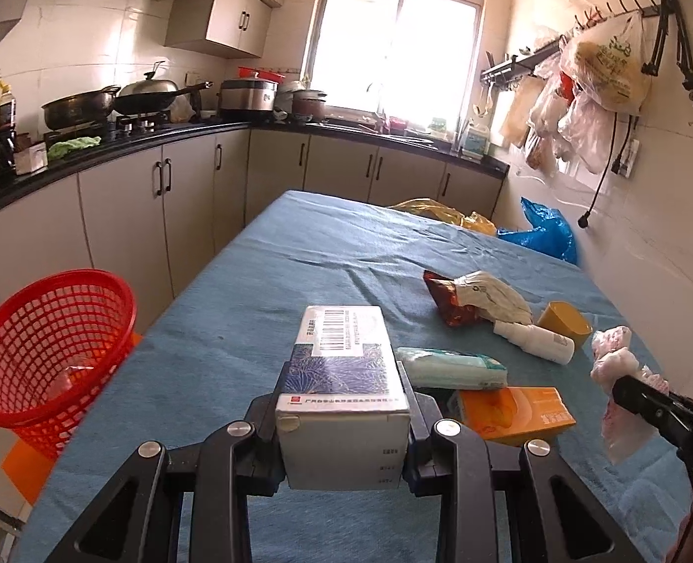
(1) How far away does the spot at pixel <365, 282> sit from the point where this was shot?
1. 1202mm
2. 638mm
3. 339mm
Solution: 3
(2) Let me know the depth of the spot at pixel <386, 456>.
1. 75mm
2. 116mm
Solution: 1
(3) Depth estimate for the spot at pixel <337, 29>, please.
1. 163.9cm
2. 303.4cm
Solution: 1
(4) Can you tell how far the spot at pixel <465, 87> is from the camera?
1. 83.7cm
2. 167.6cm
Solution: 2
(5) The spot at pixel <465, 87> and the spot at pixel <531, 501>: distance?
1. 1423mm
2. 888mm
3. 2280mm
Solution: 3
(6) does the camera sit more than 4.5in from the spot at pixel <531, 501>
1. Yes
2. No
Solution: 2
